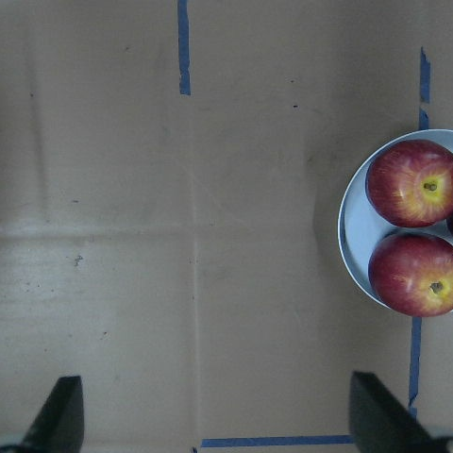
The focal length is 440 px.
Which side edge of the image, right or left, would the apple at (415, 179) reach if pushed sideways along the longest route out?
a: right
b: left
b

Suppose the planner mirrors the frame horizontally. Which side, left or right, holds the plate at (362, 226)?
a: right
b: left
b

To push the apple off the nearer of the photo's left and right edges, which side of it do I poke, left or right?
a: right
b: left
b

